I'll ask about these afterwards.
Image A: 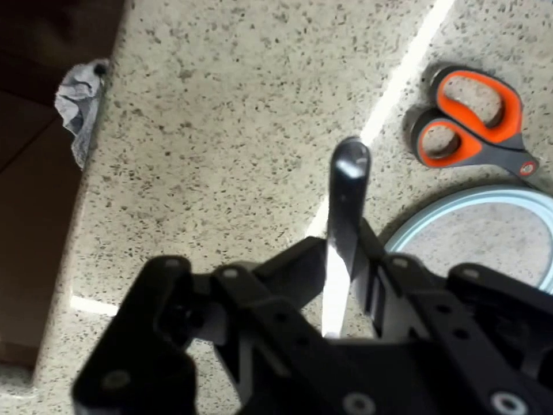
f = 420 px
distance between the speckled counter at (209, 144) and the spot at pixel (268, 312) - 22.4 cm
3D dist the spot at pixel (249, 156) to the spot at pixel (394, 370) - 23.6 cm
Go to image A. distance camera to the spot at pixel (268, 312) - 9.6 cm
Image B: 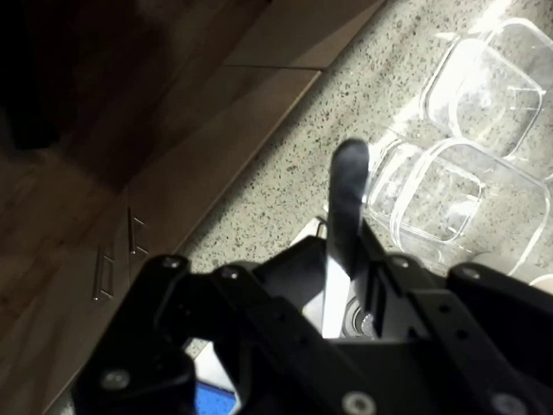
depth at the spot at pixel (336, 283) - 16.3 cm
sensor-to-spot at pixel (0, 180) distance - 109.3 cm
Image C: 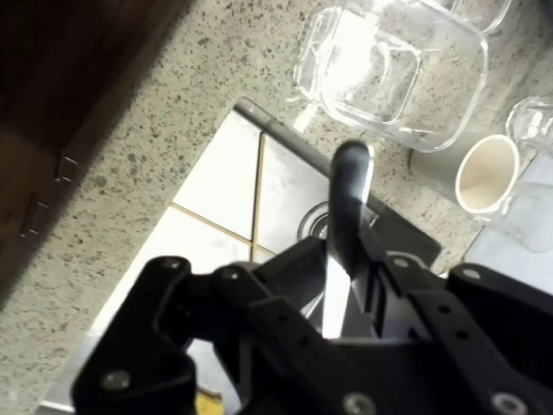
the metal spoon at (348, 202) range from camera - 14.3 cm
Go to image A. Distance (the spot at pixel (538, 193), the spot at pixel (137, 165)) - 31.2 cm
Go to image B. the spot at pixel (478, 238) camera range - 57.4 cm
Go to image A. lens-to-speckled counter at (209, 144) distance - 30.3 cm
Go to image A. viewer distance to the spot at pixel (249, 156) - 30.9 cm
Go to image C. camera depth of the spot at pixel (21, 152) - 108.1 cm
